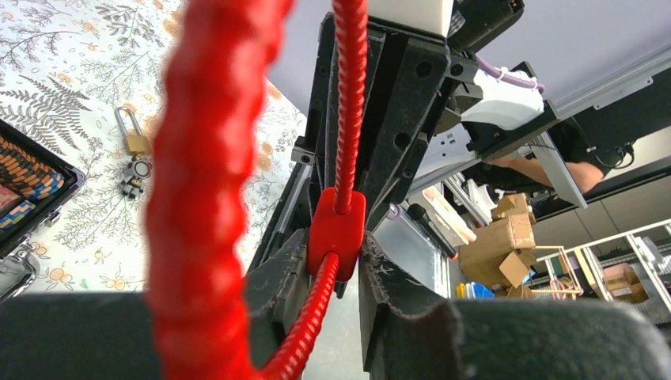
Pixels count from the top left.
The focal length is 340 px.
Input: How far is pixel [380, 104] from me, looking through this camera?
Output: 16.2 cm
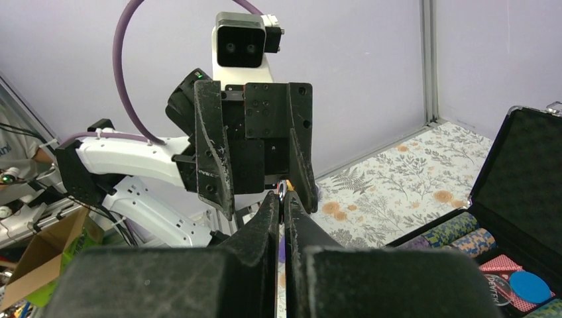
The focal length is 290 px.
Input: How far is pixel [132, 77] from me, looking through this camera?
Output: 66.2 cm
